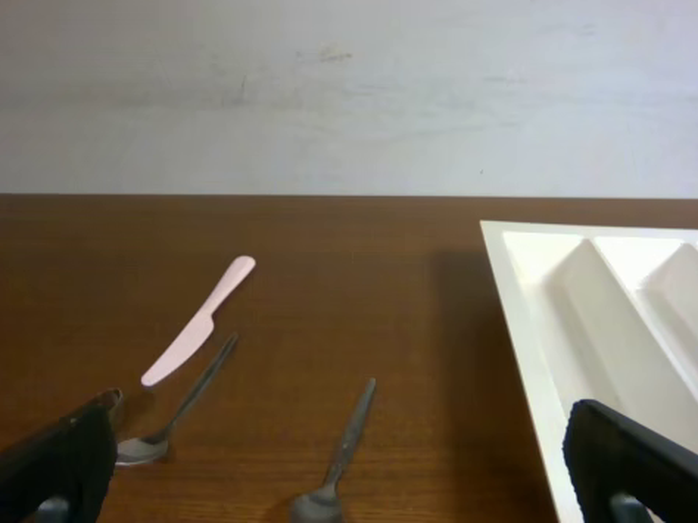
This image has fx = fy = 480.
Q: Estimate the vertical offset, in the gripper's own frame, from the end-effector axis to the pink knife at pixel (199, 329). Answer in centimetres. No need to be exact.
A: down 15 centimetres
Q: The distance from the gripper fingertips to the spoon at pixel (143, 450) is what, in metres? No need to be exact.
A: 0.23 metres
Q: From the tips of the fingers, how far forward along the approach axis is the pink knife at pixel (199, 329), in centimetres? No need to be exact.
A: 25 centimetres
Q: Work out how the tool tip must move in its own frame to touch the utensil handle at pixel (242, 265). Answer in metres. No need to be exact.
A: left 0.10 metres, down 0.14 metres and forward 0.34 metres
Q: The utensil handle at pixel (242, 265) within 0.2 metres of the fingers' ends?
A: no
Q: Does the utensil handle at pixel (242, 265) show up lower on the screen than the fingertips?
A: no
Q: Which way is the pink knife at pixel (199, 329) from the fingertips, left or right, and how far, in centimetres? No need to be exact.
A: left 11 centimetres
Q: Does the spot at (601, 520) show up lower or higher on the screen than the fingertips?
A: lower
